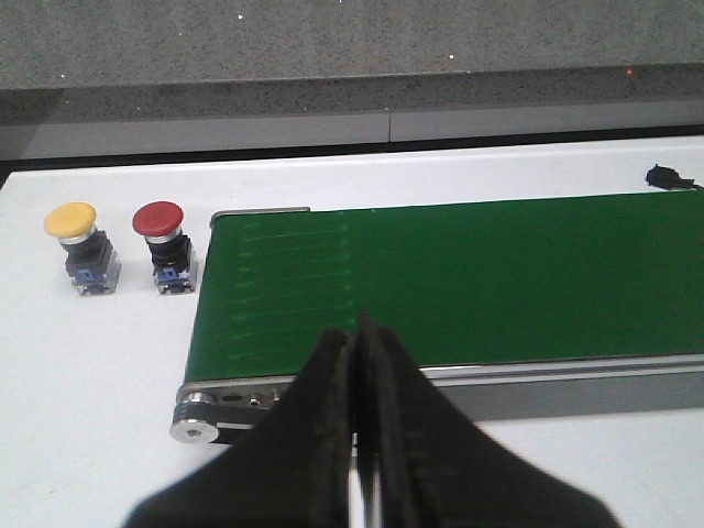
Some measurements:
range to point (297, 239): 0.412 meters
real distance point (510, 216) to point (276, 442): 0.381 meters
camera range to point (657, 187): 0.555 meters
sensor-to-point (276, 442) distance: 0.072 meters
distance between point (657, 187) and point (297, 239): 0.384 meters
